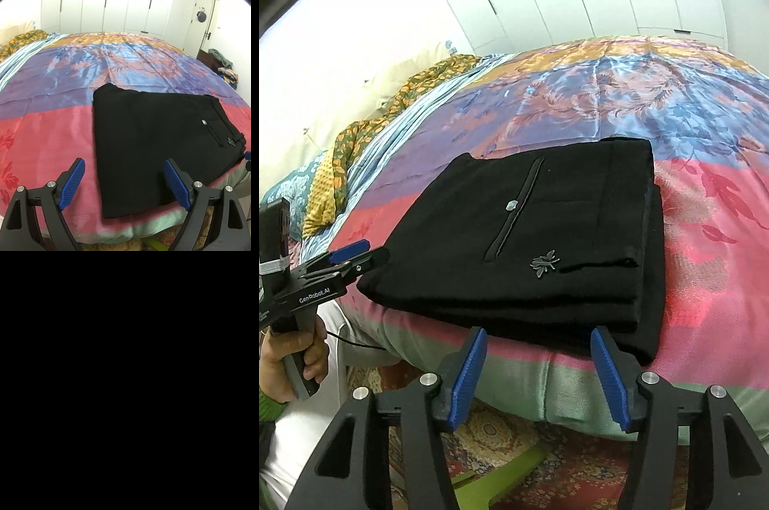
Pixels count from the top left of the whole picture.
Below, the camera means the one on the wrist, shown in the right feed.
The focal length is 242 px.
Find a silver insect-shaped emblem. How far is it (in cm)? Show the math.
Location: (544, 264)
Edges: (534, 270), (556, 258)
Size in the image = √((556 − 534)² + (270 − 258)²) = 25 px
Actual size ≈ 1.6 cm
Distance = focal length × actual size ÷ size in the image = 242 × 1.6 ÷ 25 = 15.5 cm
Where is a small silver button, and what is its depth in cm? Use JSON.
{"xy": [511, 204], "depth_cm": 20.0}
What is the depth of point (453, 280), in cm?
16.6
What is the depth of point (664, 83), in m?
0.345
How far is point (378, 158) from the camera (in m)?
0.651
